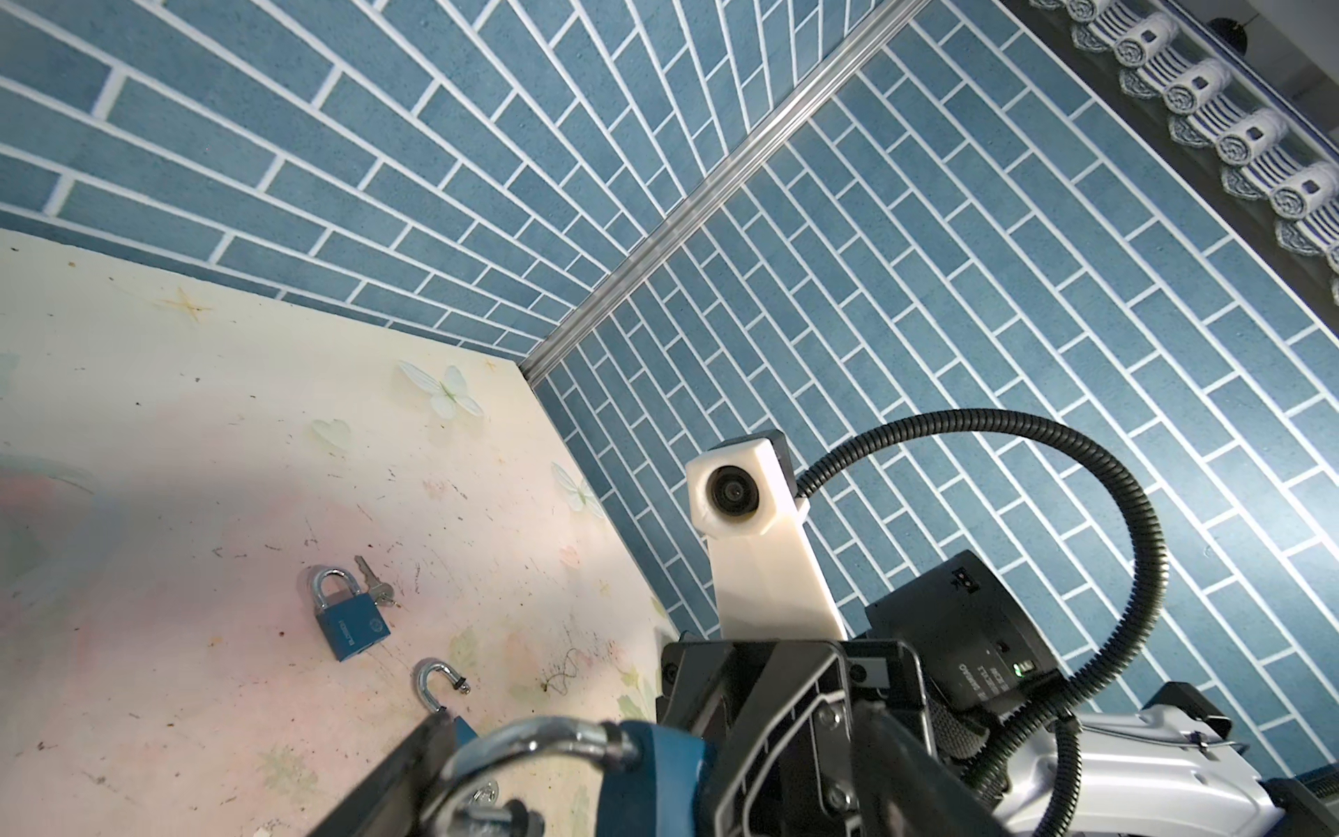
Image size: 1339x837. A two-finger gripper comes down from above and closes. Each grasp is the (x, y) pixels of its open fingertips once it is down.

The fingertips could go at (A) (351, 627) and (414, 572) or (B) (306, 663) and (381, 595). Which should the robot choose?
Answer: B

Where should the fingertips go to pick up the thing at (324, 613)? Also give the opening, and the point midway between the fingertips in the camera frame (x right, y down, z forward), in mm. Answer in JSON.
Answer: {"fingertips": [[294, 645], [391, 608]], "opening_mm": 72, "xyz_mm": [-218, 112, 337]}

